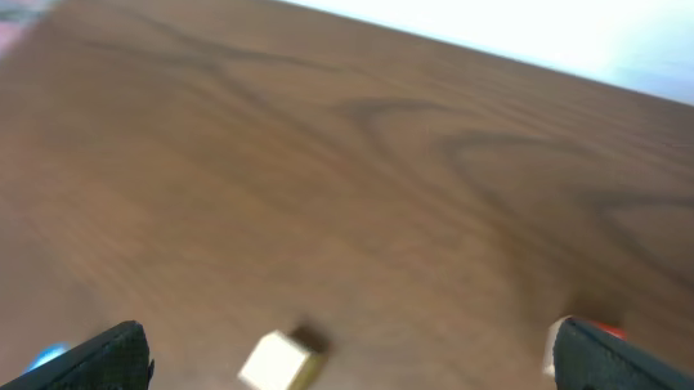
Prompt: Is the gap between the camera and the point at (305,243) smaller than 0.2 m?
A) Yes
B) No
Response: B

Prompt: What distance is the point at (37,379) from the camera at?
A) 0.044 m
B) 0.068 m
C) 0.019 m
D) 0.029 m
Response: B

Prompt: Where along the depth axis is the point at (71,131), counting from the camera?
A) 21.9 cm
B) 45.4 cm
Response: B

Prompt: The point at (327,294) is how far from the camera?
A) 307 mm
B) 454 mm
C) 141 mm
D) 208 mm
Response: A

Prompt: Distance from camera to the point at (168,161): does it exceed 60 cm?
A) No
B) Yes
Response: A

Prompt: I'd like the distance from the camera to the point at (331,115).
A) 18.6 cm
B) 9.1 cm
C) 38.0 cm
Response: C

